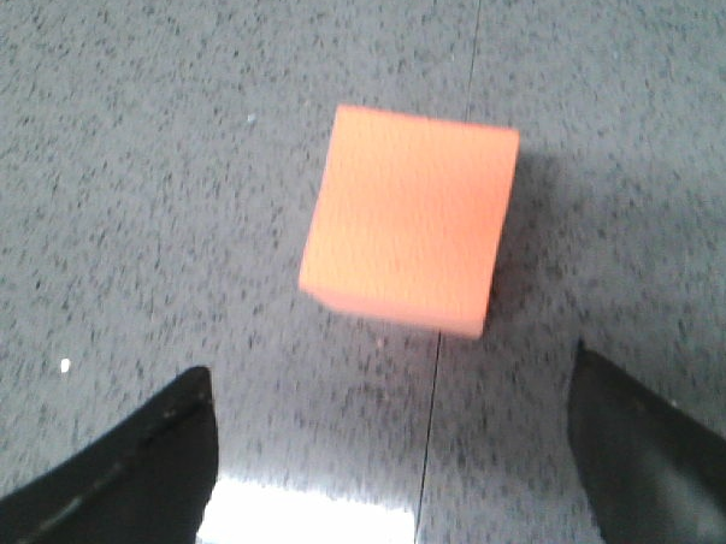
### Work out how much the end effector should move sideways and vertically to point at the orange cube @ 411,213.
Right: 6 millimetres; up: 14 millimetres

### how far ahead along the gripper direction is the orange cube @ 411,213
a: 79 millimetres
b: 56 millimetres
a: 79 millimetres

